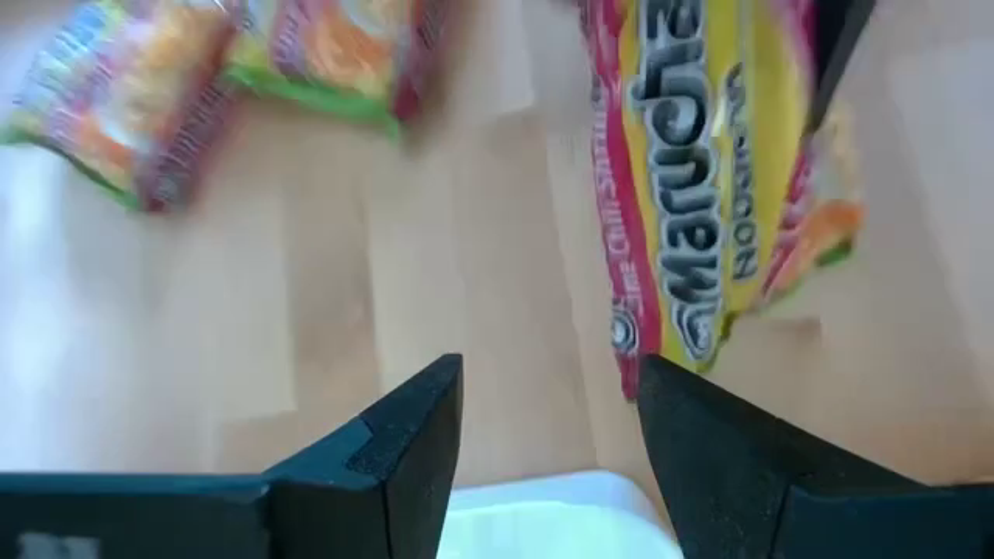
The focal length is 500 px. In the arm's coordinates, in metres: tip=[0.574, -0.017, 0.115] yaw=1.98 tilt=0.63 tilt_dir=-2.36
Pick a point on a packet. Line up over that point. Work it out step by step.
Packet: at (121, 103)
Going straight down, the gripper lands at: (591, 387)
Gap right in the picture ≈ -0.225 m
Gap up in the picture ≈ 0.140 m
Picture right, in the arm's axes = (cos(yaw), sin(yaw)) = (cos(1.98), sin(1.98)) = (-0.398, 0.917)
Picture up, in the arm's axes = (-sin(yaw), cos(yaw)) = (-0.917, -0.398)
Move = gap right × picture right + gap up × picture up = -0.225 × (-0.398, 0.917) + 0.140 × (-0.917, -0.398) = (-0.039, -0.262) m
Target = tip + move = (0.574, -0.017) + (-0.039, -0.262) = (0.535, -0.279) m
Distance to move = √((-0.039)² + (-0.262)²) = 0.265 m
Lined up already (within 0.02 m)? 0.265 ≥ 0.02, so no
